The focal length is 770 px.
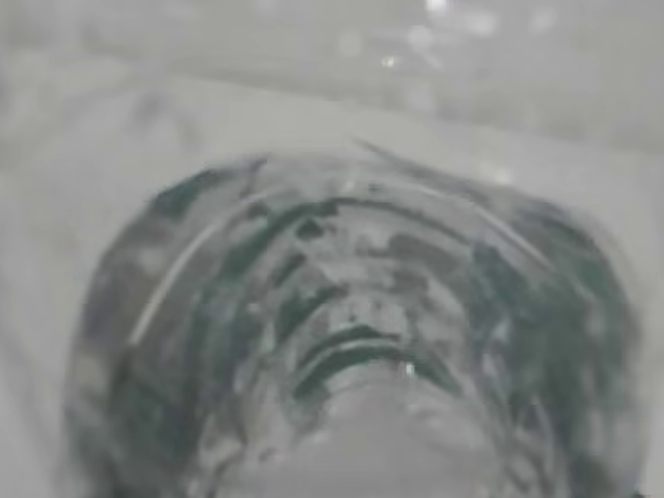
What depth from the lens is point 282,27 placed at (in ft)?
1.321

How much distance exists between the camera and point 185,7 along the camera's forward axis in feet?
1.335

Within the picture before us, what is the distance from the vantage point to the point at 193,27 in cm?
41.0

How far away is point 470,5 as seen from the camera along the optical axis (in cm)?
38.1

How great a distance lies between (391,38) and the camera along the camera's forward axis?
1.301 ft

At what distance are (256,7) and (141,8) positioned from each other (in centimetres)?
6.2

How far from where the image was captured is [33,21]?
425mm

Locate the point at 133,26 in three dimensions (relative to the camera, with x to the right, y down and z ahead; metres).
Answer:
(-0.104, -0.117, 0.415)

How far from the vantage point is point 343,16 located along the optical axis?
395 mm

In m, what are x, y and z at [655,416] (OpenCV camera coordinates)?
(0.119, 0.062, 0.281)

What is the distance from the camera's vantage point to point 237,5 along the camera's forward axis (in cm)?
40.1

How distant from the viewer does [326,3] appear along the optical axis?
394mm

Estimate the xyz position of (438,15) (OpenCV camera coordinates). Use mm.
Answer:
(53, -117, 386)
